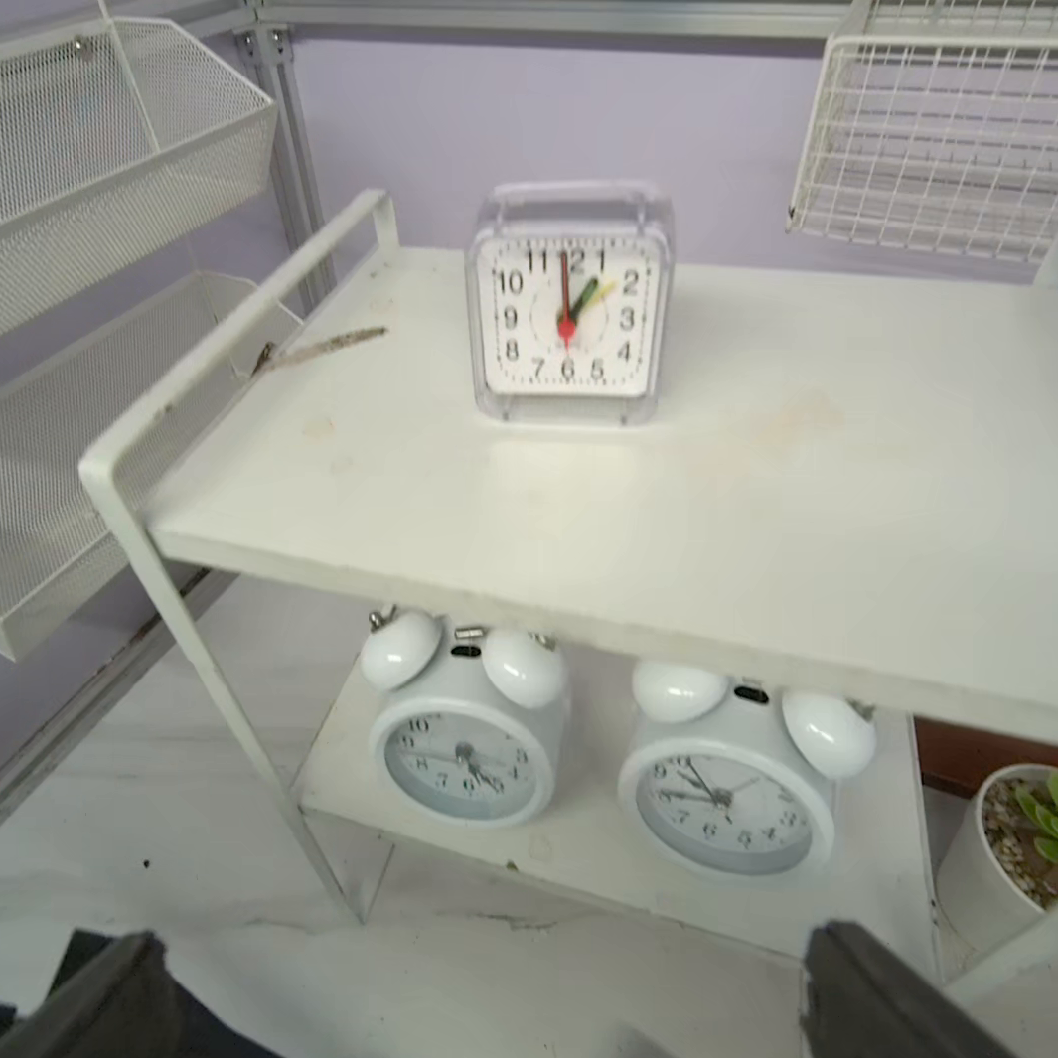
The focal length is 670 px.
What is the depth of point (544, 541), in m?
0.186
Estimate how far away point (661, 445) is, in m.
0.210
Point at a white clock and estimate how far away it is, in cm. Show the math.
Position in the image: (571, 250)
Endpoints: (469, 303), (666, 303)
Size in the image = 666 - 469 = 197 px
Actual size ≈ 5.8 cm
Depth = focal length * actual size / size in the image = 670 * 5.8 / 197 = 19.7 cm
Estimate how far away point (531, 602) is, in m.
0.172
